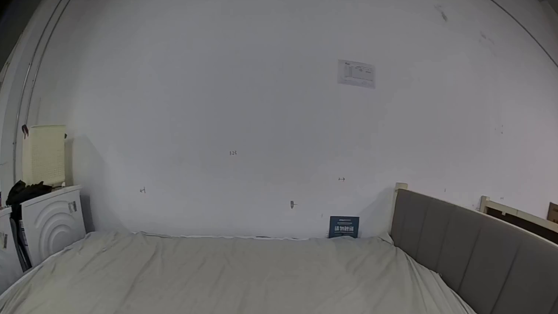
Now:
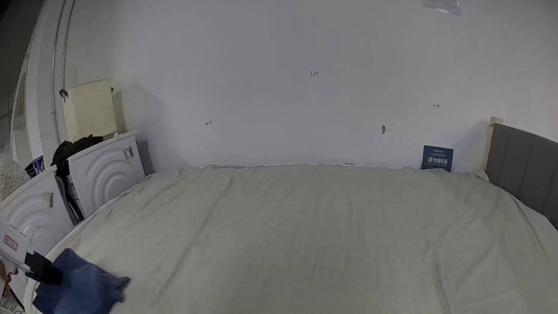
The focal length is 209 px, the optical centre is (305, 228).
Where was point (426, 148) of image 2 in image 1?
[333, 218]
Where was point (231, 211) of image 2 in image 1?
[149, 285]
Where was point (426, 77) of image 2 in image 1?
[333, 153]
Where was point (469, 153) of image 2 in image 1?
[375, 218]
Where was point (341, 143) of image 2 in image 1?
[254, 217]
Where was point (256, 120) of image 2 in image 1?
[182, 193]
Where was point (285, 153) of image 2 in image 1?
[206, 225]
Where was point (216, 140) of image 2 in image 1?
[148, 208]
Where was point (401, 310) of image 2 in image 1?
out of view
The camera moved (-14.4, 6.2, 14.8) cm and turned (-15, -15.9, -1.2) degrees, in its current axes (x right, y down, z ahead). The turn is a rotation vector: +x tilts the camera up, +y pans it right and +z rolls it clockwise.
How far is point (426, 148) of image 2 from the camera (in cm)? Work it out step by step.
Same point in image 1: (333, 218)
Lens distortion: too large to triangulate
Depth ~ 92.1 cm
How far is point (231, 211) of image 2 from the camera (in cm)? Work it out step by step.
Same point in image 1: (149, 285)
Lens distortion: too large to triangulate
Depth ~ 58.1 cm
